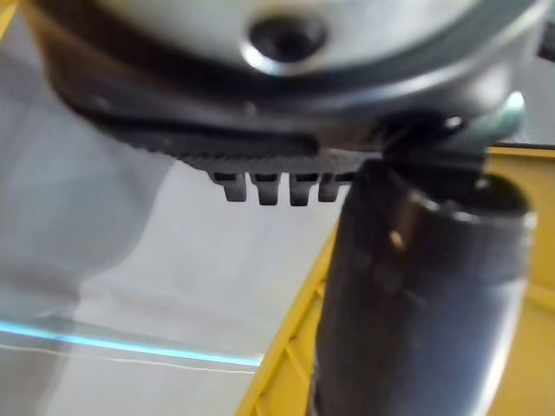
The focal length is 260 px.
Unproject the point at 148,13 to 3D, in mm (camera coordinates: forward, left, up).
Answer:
(39, 21, 32)

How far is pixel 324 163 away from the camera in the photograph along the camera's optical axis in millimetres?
70

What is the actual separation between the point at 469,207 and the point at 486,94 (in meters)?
0.020

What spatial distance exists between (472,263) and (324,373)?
0.170 feet

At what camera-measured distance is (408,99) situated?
0.044 m

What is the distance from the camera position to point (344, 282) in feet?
0.201

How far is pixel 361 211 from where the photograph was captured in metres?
0.060

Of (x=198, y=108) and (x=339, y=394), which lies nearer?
(x=198, y=108)

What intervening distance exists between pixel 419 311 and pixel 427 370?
0.014 metres

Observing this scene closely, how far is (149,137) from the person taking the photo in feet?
0.180

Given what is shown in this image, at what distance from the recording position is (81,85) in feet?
0.136

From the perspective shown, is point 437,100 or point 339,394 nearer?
point 437,100

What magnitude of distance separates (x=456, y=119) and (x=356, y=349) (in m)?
0.054

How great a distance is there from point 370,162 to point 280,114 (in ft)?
0.083

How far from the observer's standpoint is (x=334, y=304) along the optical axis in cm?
6.7

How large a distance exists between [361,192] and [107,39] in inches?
2.17

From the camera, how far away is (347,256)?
6.1 cm

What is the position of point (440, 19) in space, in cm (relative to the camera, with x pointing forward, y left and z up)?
(4.1, -2.4, 3.3)

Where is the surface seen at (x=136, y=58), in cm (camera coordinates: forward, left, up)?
(4.2, 2.4, 2.6)

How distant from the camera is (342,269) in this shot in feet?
0.205
